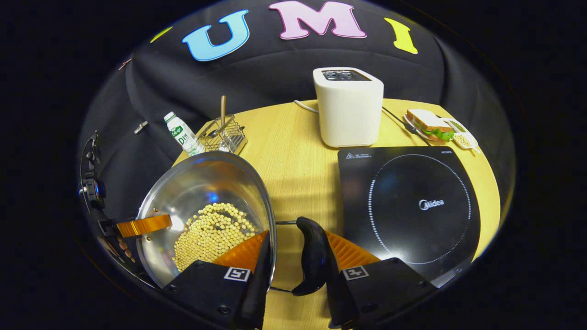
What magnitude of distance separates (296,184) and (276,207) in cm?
6.5

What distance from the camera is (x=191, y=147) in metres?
0.382

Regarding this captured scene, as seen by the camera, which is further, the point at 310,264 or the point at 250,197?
the point at 250,197

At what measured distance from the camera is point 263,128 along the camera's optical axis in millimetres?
468

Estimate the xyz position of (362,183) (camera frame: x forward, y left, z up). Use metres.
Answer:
(0.206, -0.102, -0.024)

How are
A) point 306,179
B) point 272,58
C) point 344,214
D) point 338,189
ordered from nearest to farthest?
1. point 344,214
2. point 338,189
3. point 306,179
4. point 272,58

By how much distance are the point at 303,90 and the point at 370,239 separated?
0.691m

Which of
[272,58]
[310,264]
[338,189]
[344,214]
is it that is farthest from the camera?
[272,58]

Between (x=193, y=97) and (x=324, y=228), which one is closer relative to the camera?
(x=324, y=228)

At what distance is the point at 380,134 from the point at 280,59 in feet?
1.743

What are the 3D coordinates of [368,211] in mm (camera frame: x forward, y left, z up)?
(176, -102, -66)

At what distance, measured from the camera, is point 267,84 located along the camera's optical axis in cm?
56.3

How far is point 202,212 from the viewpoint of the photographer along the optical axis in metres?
0.219

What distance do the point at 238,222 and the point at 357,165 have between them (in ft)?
0.704

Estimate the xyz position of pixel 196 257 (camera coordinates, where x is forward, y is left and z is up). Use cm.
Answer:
(15.6, 15.9, -16.5)

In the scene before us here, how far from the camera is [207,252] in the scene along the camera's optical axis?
165 millimetres

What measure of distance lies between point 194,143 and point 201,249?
372 mm

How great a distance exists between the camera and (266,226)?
16.8 cm

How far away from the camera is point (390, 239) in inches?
5.49

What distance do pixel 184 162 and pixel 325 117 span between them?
0.279m

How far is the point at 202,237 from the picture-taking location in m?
0.187

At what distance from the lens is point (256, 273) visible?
65 mm
